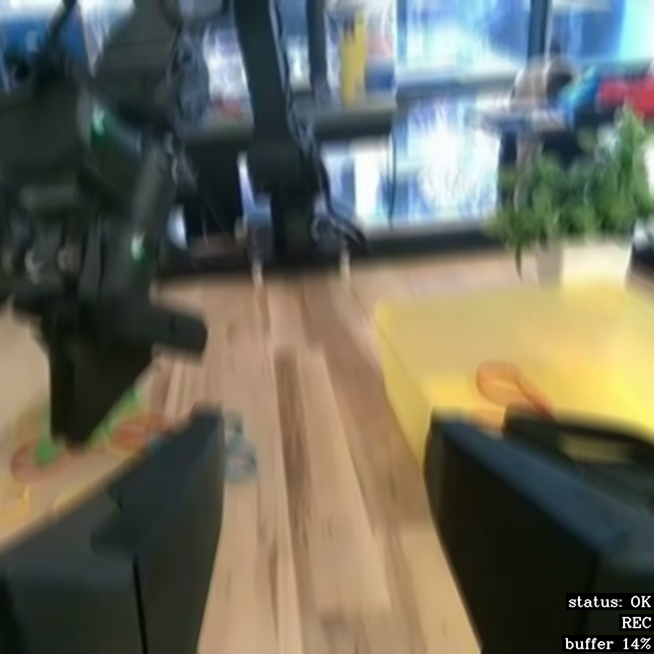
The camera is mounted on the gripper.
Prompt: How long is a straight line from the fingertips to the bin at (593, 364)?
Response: 417 millimetres

